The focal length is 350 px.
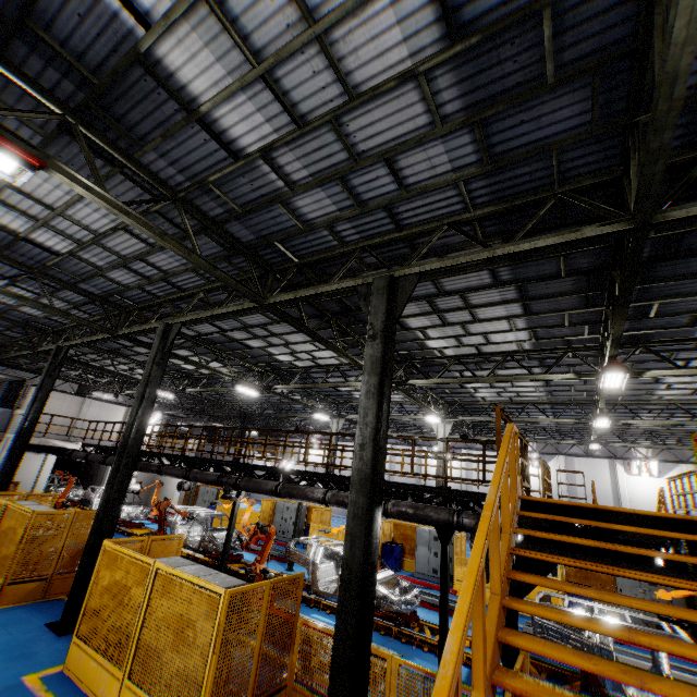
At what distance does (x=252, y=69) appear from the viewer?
472 cm

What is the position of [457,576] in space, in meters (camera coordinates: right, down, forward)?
(4.73, 9.86, 15.06)

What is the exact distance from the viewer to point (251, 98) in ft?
16.9

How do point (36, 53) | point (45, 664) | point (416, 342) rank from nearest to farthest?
point (36, 53), point (45, 664), point (416, 342)

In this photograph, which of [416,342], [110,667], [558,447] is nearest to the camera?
[110,667]

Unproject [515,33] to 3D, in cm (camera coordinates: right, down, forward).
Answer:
(194, -366, 404)

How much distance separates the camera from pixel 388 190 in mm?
6441

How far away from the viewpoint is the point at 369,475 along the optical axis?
18.5ft

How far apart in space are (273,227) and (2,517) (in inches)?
475

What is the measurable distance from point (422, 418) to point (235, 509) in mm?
12264

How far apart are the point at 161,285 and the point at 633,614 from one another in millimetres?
15882

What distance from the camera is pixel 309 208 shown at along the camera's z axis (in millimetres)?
7137

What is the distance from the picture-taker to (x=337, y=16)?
13.3ft

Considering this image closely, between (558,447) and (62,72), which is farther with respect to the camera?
(558,447)

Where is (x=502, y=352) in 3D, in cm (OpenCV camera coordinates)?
(571, 14, 1291)

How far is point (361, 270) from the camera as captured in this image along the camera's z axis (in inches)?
351

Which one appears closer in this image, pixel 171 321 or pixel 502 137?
pixel 502 137

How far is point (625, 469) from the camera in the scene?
1076 inches

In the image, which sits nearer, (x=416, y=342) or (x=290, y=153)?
(x=290, y=153)

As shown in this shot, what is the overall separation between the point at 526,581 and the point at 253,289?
829 cm

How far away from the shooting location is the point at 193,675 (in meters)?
5.30

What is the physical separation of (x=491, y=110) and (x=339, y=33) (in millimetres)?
2238

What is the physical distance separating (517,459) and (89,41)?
8.46 m
